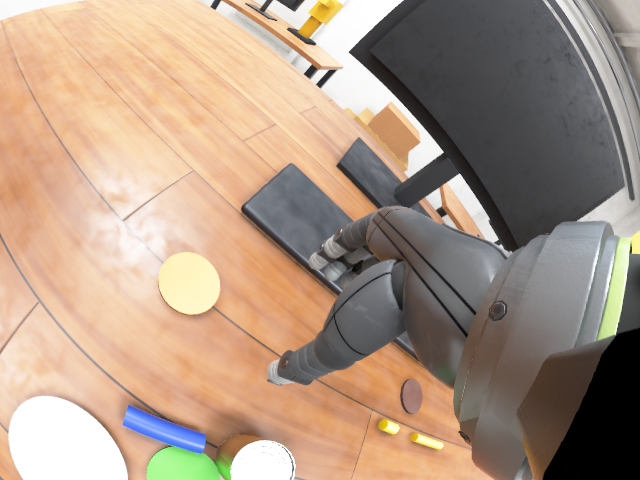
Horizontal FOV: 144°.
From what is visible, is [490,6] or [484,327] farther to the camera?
[490,6]

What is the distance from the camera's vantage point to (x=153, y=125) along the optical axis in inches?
12.81

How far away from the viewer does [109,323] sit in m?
0.19

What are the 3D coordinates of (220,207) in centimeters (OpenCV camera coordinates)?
(-14.4, -4.7, 34.8)

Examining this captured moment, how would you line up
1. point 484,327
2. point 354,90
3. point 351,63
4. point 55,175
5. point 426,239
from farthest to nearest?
1. point 354,90
2. point 351,63
3. point 55,175
4. point 426,239
5. point 484,327

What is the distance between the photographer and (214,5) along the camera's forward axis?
6.051 ft

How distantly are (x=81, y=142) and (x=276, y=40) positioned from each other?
3.10m

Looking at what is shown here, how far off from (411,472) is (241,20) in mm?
3937

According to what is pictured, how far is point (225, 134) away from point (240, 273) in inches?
10.70

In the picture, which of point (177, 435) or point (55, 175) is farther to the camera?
point (55, 175)

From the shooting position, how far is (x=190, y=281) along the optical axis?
0.27 metres

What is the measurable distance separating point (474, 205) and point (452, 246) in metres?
3.45

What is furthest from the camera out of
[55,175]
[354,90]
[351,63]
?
[354,90]

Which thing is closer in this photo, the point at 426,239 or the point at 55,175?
the point at 426,239

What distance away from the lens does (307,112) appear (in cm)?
69.2

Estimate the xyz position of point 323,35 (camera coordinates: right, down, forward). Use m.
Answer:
(0.040, -2.355, 2.279)

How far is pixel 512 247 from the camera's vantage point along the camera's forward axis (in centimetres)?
67.6

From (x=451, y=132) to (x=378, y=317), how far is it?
2.077 ft

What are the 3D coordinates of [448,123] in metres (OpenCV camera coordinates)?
(0.318, -0.288, 0.531)

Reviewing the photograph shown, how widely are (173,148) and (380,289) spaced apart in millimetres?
392

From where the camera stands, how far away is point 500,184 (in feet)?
1.85

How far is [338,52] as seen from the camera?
2371mm

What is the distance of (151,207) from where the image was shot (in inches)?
10.83
